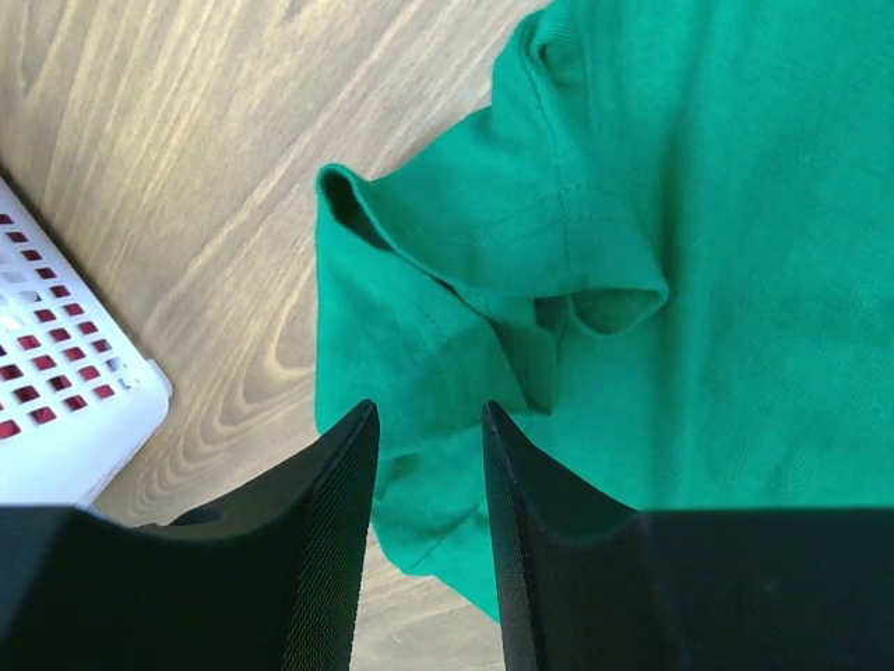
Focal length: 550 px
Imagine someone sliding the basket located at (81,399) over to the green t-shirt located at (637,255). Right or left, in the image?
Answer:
Right
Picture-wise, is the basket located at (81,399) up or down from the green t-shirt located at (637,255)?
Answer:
Down
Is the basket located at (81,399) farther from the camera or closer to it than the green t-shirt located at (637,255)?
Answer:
Farther
